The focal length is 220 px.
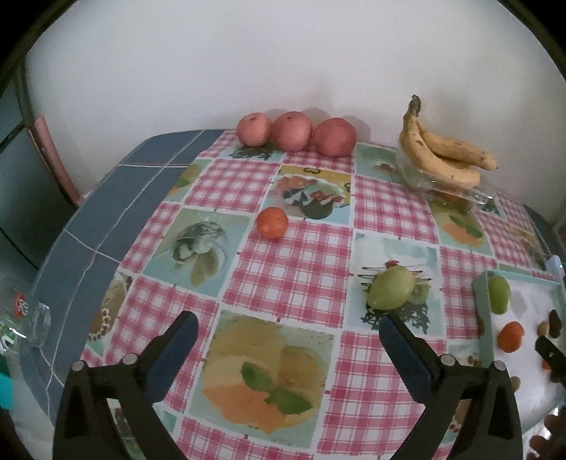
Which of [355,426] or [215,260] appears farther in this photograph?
[215,260]

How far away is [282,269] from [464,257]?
9.81 inches

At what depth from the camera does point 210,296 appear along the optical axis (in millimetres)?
216

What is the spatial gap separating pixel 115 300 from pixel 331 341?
263 millimetres

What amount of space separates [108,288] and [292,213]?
10.76 inches

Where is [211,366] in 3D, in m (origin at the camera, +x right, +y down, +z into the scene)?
(-0.071, 0.111, 0.174)

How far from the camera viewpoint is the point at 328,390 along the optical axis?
0.528 feet

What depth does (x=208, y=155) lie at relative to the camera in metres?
0.377

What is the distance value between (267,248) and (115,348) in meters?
0.225

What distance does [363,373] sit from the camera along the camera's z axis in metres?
0.168

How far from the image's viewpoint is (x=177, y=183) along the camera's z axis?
0.330 metres

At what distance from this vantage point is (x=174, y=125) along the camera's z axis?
46.5 cm

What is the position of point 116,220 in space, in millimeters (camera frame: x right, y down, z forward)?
(-296, -49, 291)

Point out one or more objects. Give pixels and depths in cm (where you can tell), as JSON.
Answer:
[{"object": "green fruit", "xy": [391, 287], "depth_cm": 18.4}, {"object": "orange fruit", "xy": [271, 222], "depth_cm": 23.8}, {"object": "glass", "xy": [25, 326]}]

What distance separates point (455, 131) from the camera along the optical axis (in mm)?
303

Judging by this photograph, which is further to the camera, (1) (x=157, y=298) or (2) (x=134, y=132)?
(2) (x=134, y=132)

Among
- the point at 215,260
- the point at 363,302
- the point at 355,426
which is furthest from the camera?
the point at 215,260

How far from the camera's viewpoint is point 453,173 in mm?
244
